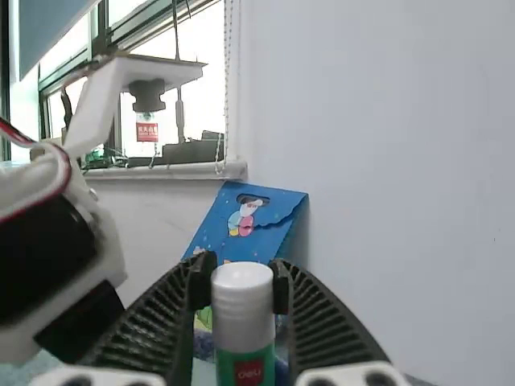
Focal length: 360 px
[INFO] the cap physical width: 19 millimeters
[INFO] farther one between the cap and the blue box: the blue box
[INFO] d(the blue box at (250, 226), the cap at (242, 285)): 452 millimeters
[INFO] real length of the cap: 28 millimeters
